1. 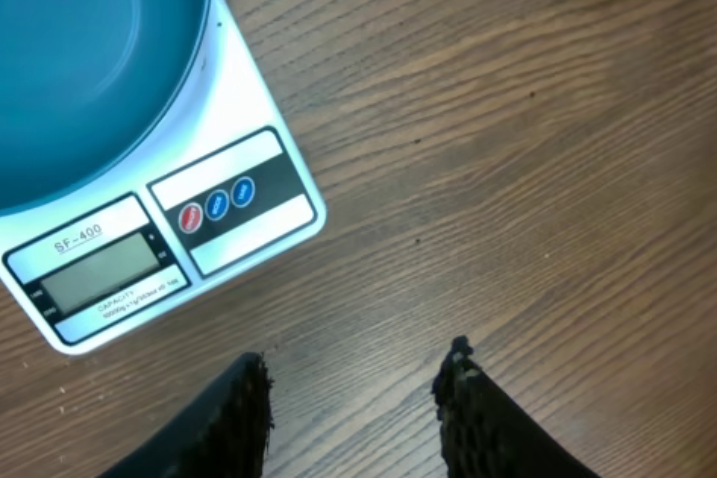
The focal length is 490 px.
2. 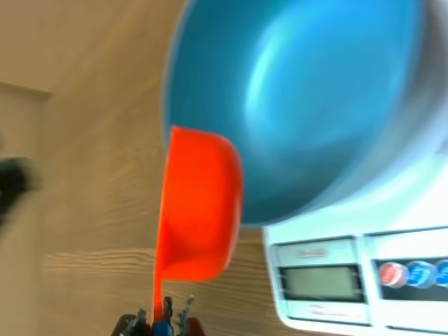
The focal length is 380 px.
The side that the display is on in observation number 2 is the right.
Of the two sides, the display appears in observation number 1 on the left.
